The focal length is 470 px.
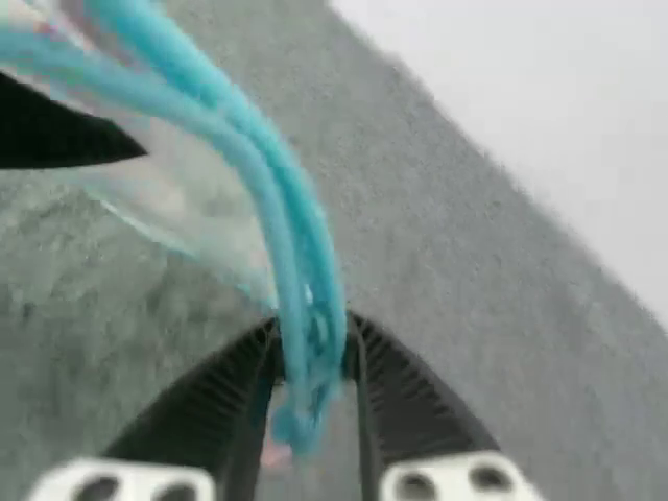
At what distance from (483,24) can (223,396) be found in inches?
17.99

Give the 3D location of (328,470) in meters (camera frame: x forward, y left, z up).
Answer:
(0.287, 0.010, -0.133)

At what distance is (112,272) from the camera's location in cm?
28.3

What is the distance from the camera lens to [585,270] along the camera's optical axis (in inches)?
19.81

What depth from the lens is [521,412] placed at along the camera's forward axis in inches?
14.88

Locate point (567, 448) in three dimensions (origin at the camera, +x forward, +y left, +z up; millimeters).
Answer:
(382, -180, -160)

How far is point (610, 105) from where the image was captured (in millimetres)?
425

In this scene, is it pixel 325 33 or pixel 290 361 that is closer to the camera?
pixel 290 361

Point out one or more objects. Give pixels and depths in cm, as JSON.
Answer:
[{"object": "pouch", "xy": [260, 177], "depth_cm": 9.9}]

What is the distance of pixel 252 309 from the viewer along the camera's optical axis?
31.2 cm

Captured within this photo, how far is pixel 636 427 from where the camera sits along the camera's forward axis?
43.0cm

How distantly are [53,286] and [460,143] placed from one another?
407mm

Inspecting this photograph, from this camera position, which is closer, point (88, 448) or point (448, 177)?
point (88, 448)

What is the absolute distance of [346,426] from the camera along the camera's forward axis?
11.99 inches

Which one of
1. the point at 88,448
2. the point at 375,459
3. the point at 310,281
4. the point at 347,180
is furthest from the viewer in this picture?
the point at 347,180

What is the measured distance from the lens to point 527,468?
1.166 feet

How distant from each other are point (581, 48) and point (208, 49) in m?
0.327

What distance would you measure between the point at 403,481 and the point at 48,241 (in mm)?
272
